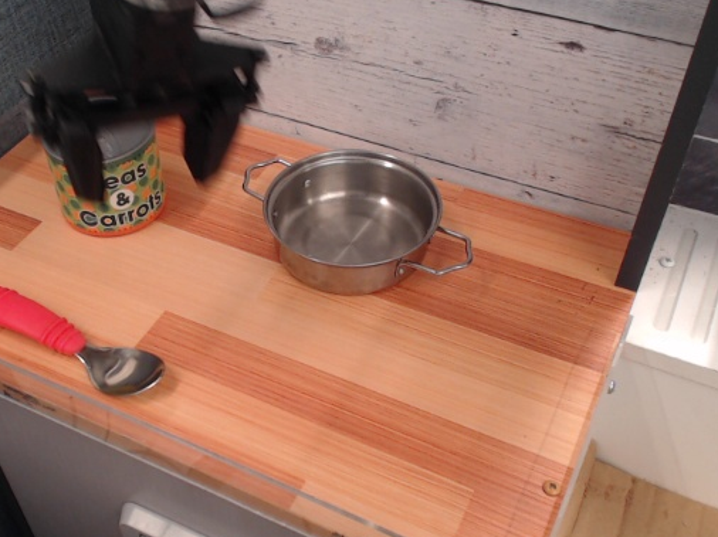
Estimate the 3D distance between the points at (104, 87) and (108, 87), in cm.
0.2
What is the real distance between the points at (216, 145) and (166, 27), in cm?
7.2
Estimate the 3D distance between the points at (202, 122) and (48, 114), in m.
0.074
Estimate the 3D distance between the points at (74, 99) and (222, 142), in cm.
7.1
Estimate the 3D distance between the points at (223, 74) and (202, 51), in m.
0.015
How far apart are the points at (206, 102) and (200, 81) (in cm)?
1.1
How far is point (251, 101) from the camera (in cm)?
39.8
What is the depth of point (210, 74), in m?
0.368
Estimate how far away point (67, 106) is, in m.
0.356
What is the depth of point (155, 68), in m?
0.351
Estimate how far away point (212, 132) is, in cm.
39.1
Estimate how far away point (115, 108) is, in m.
0.369
